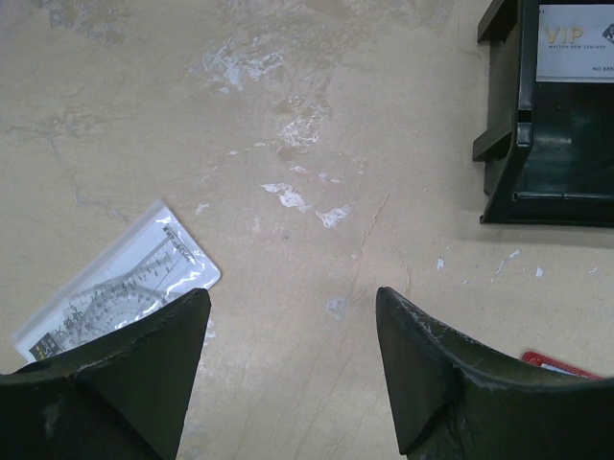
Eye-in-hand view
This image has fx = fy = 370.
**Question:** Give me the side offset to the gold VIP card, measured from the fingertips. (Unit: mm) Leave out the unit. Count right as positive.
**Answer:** +202

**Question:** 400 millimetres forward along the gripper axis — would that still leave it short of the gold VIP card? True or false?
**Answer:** False

